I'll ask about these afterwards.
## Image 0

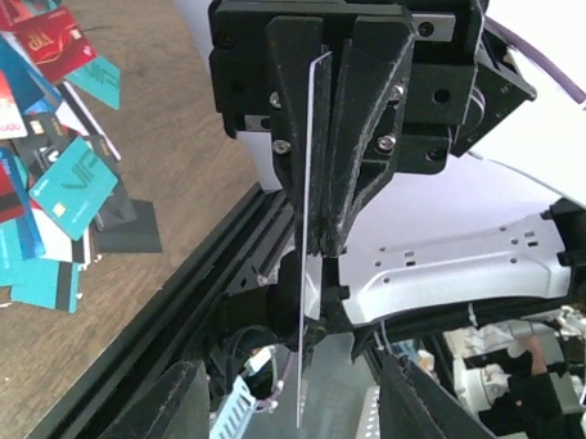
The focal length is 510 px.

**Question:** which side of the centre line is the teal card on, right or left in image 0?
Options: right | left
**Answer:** left

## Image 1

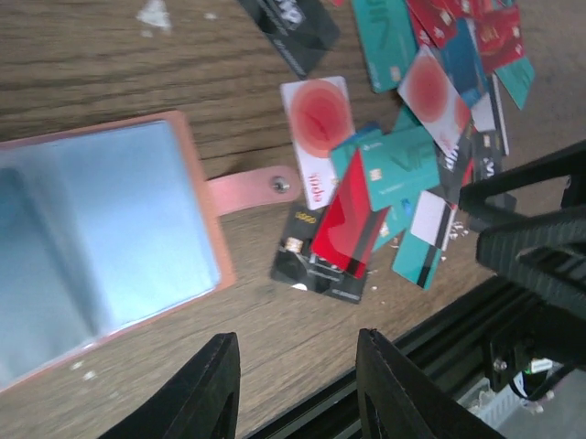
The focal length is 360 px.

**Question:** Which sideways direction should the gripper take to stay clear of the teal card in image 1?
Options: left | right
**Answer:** left

